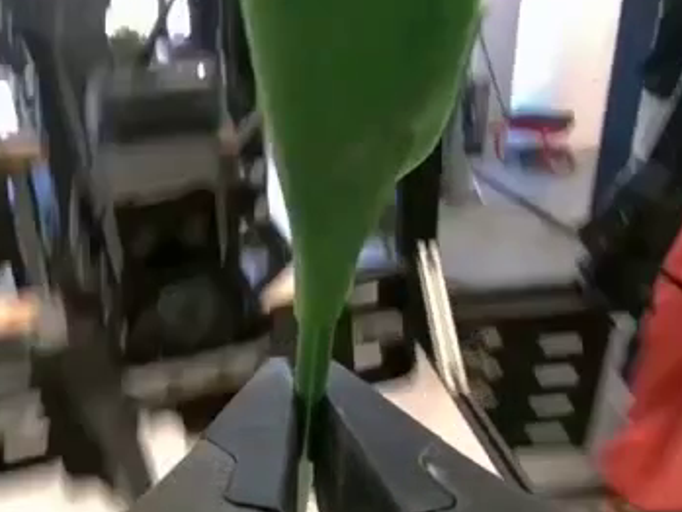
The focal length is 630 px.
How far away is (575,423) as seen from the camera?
2.615ft

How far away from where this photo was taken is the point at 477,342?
0.751 meters

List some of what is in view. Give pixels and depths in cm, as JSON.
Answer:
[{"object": "leaf", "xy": [356, 42], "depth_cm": 7.6}]

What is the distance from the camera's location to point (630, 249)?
740mm

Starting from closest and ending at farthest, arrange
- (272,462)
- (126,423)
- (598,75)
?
1. (272,462)
2. (126,423)
3. (598,75)

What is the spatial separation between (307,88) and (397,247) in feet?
2.044

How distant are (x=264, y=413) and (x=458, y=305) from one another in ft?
2.258

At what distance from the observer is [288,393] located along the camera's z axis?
0.090 metres

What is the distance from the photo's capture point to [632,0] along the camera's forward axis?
2794 millimetres

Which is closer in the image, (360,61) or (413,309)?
(360,61)

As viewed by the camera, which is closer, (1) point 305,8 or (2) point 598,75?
(1) point 305,8

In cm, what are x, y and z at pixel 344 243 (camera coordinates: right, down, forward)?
(0.0, -0.2, 8.8)

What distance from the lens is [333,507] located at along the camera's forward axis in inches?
3.33

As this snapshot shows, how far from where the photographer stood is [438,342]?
2.164 ft

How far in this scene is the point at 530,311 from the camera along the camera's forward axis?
2.471 ft

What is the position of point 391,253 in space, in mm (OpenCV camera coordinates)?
(52, -3, 703)

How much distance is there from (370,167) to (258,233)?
0.597 ft

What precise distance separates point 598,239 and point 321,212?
0.736m
